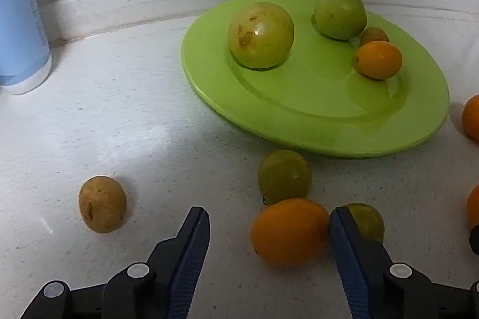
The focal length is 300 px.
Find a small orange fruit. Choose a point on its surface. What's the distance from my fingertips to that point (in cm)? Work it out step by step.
Where the fingertips would meet: pixel (268, 216), depth ≈ 13.1 cm
Small orange fruit: pixel (290, 232), depth ≈ 12.1 cm
Ahead = object depth - fingertip depth = 12.1 - 13.1 = -1.0 cm
Right of the fingertips ≈ 0.9 cm
Down from the fingertips ≈ 0.5 cm
Straight-line distance = √(ahead² + right² + down²) = √((-1.0)² + 0.9² + 0.5²) = 1.4 cm
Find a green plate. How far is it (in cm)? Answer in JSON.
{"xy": [311, 102], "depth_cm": 21.0}
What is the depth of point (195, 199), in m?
0.16
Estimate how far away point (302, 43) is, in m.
0.26
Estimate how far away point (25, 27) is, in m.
0.17
